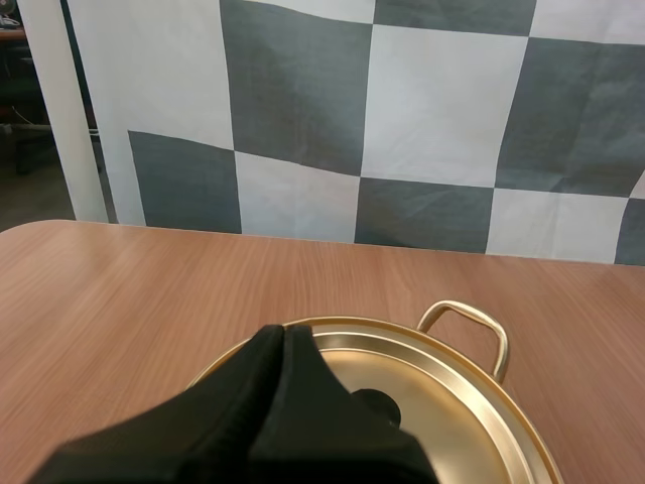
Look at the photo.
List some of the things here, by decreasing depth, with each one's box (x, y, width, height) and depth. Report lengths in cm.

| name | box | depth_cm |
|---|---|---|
| white pole | [18, 0, 90, 222] | 42.7 |
| checkered curtain | [70, 0, 575, 265] | 42.6 |
| gold metal pot | [285, 300, 277, 184] | 19.7 |

